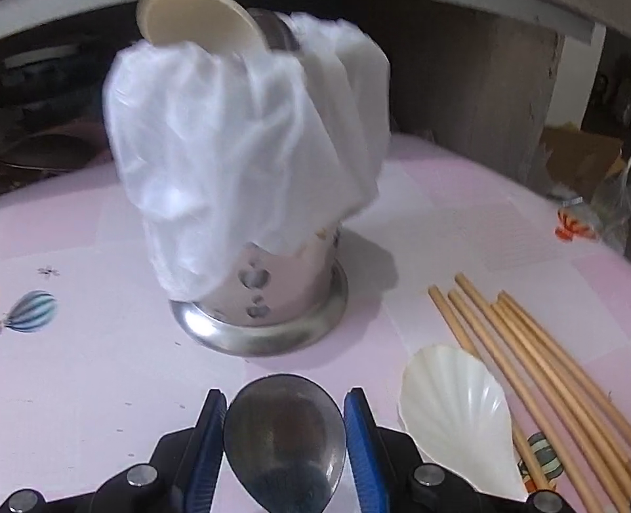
How far off is the point at column 457, row 100 from whoever took this picture? Roughly is fine. Tell me briefly.
The depth is 504 mm.
farther from camera: the point at column 65, row 458 than the point at column 491, row 199?
No.
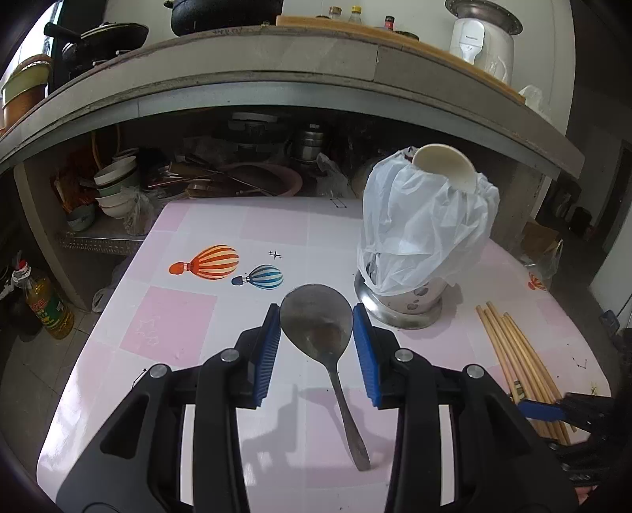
How far off is the point at column 257, row 429 from whoever took this picture? Roughly is fine. Tell me briefly.
The depth is 153 mm.
farther from camera: the point at column 365, row 170 than the point at column 446, row 92?
Yes.
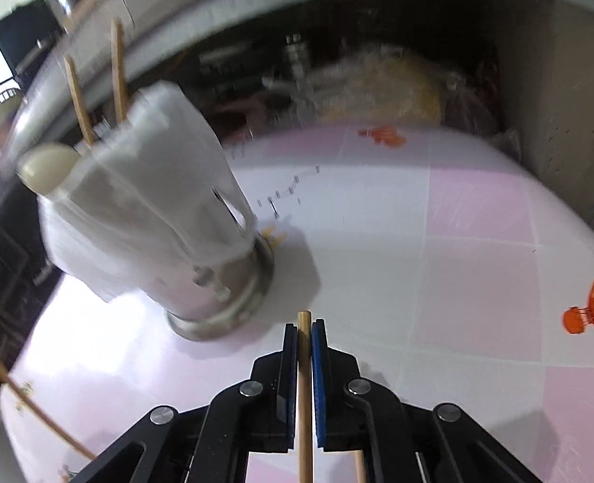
How far off is the point at column 428, row 82 from whoever took this picture? Roughly is fine. Tell me briefly.
The depth is 343 mm.
farther from camera: the point at column 438, row 228 than the point at column 348, row 332?
Yes.
